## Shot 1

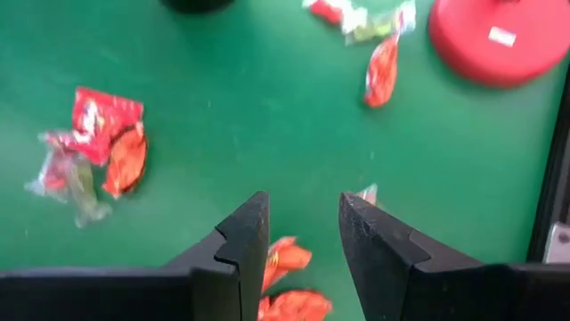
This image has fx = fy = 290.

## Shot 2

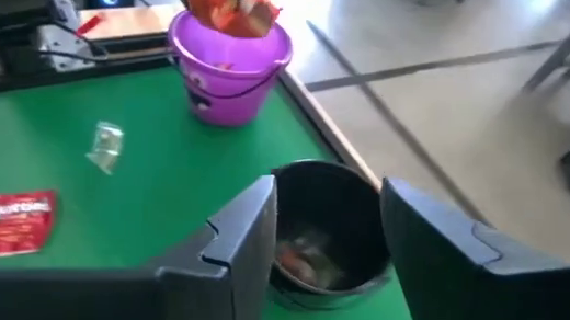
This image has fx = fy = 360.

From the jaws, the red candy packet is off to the left as seen in the photo.
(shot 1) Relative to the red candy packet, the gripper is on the left.
